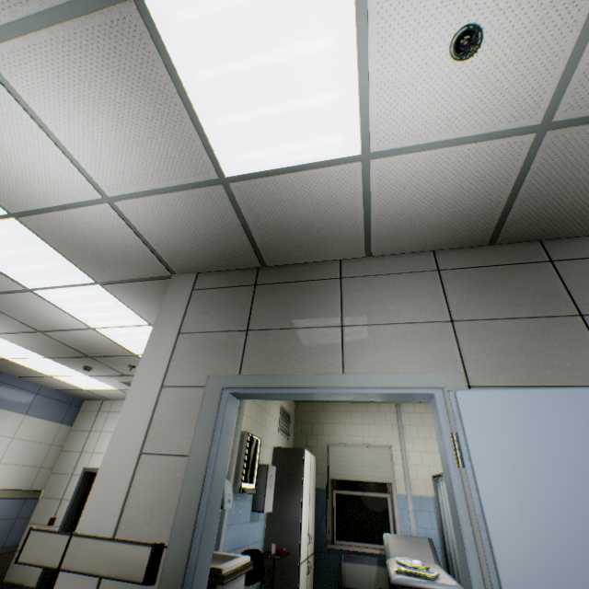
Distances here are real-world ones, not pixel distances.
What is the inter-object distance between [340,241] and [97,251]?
2368mm

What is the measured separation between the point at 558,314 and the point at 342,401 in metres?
5.30

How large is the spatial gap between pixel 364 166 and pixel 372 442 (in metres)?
5.99

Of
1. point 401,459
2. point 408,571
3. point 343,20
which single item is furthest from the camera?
point 401,459

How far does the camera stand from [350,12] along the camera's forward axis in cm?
135

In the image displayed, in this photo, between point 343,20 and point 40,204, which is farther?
point 40,204

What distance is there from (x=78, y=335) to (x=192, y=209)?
367 cm

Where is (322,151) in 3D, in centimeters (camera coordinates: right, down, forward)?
(18, -93, 190)

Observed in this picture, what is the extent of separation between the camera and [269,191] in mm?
2188

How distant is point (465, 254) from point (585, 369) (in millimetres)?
1111

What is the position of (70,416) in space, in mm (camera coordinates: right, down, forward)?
(-6099, 3319, 8016)

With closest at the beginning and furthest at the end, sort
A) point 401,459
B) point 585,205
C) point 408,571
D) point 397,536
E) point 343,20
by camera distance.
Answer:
point 343,20 → point 585,205 → point 408,571 → point 397,536 → point 401,459

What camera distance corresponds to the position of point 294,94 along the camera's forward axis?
1.64 m

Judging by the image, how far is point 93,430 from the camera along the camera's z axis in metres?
7.86

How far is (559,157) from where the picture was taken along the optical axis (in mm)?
1838

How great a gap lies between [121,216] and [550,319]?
11.1 feet

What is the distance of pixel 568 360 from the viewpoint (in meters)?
1.89

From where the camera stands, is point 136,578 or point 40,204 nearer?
point 136,578

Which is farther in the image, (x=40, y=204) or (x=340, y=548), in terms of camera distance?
(x=340, y=548)

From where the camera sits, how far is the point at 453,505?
1.67 metres

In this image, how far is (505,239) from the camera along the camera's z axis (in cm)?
242

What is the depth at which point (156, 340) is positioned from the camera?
268 cm

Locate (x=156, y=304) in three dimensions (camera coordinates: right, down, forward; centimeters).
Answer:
(-171, 12, 366)
